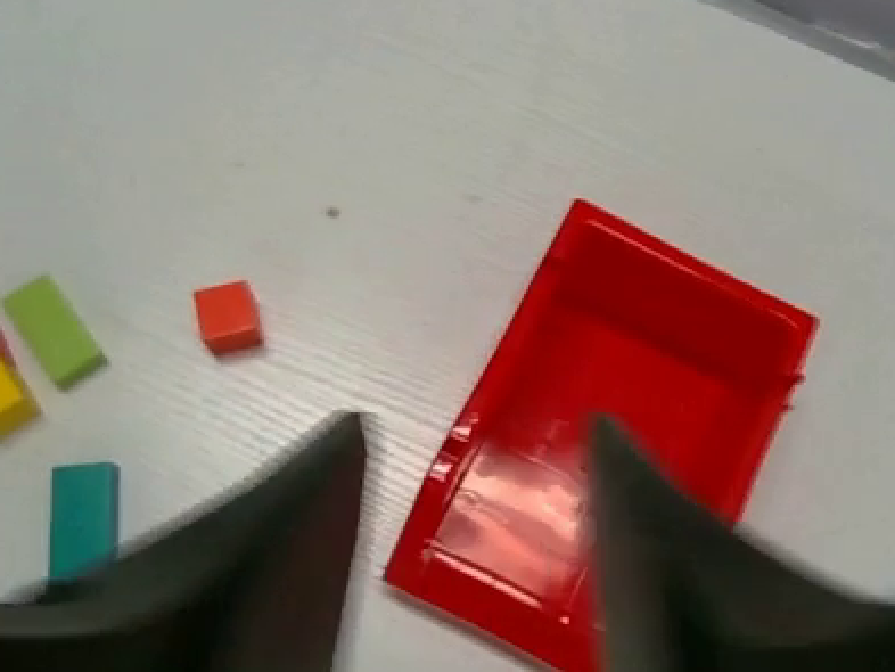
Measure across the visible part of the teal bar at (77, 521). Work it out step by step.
Actual size ≈ 2.8 cm
Edge pixels: (51, 521), (117, 521)
Apparent size = 117 - 51 = 66 px
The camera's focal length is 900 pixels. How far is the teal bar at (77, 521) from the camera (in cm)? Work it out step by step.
Depth = focal length · actual size / apparent size = 900 · 2.8 / 66 = 38.2 cm
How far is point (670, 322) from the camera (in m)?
0.435
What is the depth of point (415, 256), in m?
0.458
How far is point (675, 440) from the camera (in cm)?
44.2
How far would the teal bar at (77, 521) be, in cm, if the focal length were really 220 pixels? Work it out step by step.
Depth = focal length · actual size / apparent size = 220 · 2.8 / 66 = 9.3 cm
